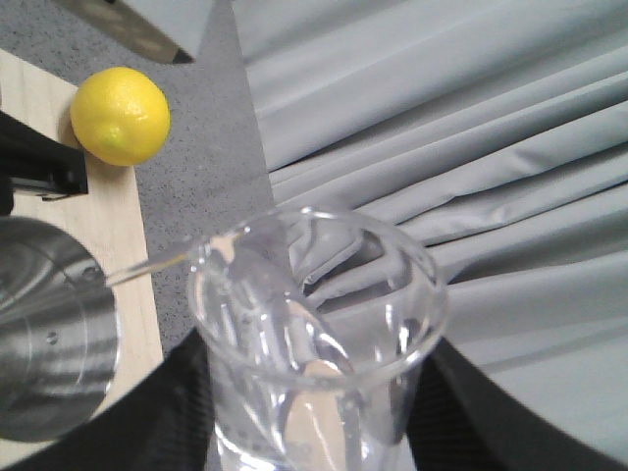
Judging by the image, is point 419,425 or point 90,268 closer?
point 419,425

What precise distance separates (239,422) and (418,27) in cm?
74.6

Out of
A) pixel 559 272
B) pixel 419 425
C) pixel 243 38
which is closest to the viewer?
pixel 419 425

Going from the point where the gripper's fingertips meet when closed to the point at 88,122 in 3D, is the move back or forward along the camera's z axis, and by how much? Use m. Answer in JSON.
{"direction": "forward", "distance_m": 0.200}

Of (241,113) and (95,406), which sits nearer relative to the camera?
(95,406)

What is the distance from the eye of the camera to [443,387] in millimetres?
88

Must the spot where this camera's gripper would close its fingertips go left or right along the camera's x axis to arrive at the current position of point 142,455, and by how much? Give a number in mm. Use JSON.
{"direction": "left", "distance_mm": 24}

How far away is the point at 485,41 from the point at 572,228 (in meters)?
0.28

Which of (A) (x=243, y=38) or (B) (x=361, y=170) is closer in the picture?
(B) (x=361, y=170)

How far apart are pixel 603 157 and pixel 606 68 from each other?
10.7 cm

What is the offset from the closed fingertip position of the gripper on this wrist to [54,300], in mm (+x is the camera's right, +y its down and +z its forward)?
(-66, -13, 2)

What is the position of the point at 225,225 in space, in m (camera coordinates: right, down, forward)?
(-0.108, 0.000, 0.562)

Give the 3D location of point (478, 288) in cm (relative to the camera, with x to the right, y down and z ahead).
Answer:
(20.2, 8.0, 60.5)

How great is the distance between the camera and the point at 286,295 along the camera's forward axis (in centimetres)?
10.9

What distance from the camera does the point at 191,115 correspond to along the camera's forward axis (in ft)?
1.86

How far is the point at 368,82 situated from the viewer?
705mm

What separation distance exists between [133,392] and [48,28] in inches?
15.73

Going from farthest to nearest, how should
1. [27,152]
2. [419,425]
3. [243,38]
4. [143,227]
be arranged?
1. [243,38]
2. [143,227]
3. [27,152]
4. [419,425]

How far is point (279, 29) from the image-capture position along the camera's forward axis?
78.5 centimetres

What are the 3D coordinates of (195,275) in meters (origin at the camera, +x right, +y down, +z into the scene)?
(-0.020, 0.008, 0.079)

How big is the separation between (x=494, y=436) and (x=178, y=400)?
0.164 feet

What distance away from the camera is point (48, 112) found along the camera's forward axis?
1.090 feet

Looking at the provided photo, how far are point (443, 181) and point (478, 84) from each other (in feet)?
0.53

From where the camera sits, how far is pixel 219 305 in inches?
3.58

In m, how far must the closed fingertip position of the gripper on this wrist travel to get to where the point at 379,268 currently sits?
0.03

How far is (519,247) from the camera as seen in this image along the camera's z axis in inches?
23.36

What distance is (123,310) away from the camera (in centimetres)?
34.4
